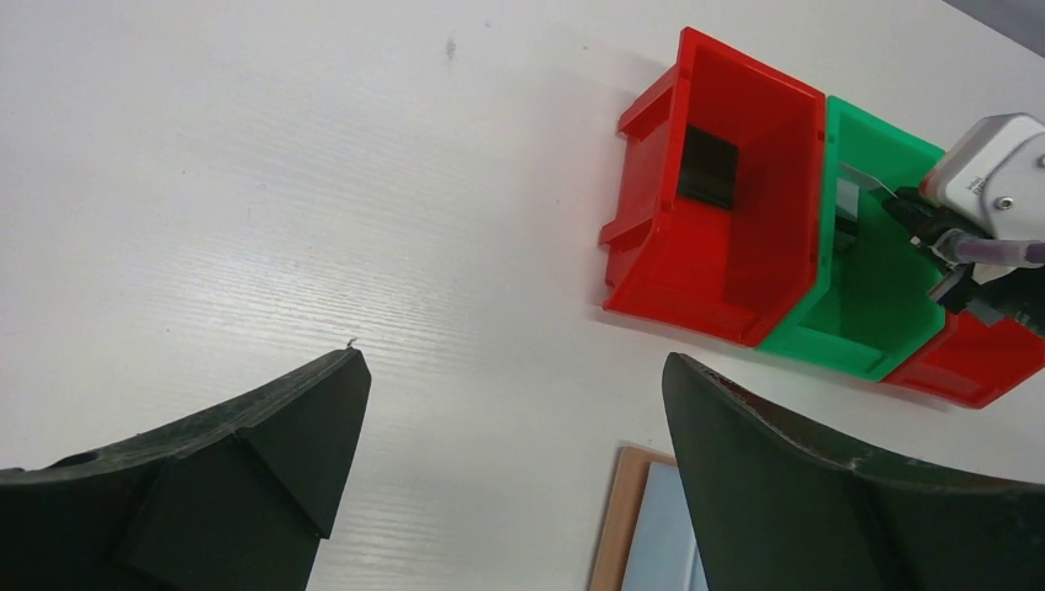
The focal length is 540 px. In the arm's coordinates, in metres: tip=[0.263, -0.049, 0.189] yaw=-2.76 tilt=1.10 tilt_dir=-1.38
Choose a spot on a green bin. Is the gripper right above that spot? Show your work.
Green bin: at (865, 319)
Spot straight below the gripper: (421, 380)
Error right in the picture ≈ 0.344 m
Error up in the picture ≈ 0.051 m
Picture right, in the arm's axes = (cos(yaw), sin(yaw)) = (cos(-2.76), sin(-2.76)) = (-0.928, -0.372)
Picture up, in the arm's axes = (-sin(yaw), cos(yaw)) = (0.372, -0.928)
Move = error right × picture right + error up × picture up = 0.344 × (-0.928, -0.372) + 0.051 × (0.372, -0.928) = (-0.300, -0.175) m
Target = tip + move = (0.263, -0.049) + (-0.300, -0.175) = (-0.037, -0.224) m
Length of the move = √((-0.300)² + (-0.175)²) = 0.347 m
Lined up (within 0.02 m)? 0.347 ≥ 0.02, so no
